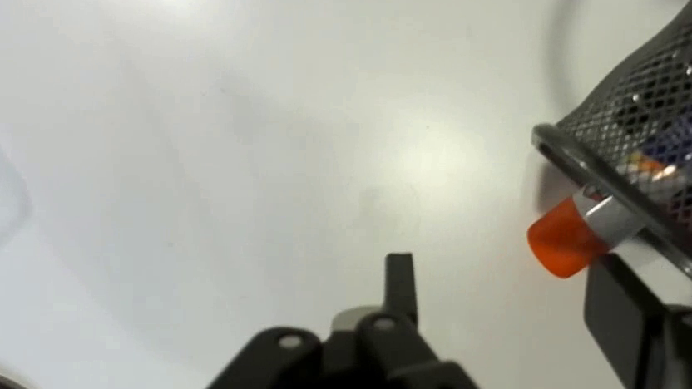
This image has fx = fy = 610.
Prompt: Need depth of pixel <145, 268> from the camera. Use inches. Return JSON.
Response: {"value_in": 13.8}

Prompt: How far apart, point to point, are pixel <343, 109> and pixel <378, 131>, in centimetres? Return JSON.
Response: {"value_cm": 2.0}

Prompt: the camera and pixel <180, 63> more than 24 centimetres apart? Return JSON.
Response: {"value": true}

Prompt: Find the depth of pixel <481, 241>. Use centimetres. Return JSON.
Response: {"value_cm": 27.8}

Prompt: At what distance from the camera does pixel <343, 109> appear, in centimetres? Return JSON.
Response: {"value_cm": 29.3}

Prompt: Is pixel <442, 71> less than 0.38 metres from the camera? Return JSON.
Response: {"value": true}

